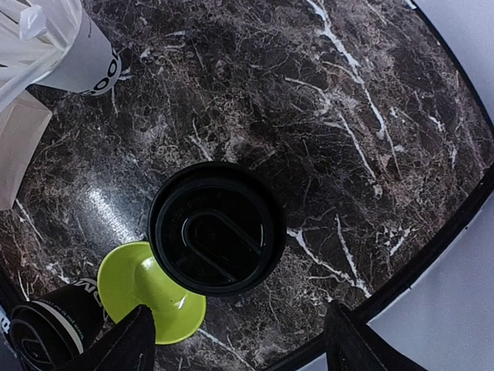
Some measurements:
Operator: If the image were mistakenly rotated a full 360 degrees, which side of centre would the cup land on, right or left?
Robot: left
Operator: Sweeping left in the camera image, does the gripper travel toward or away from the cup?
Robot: toward
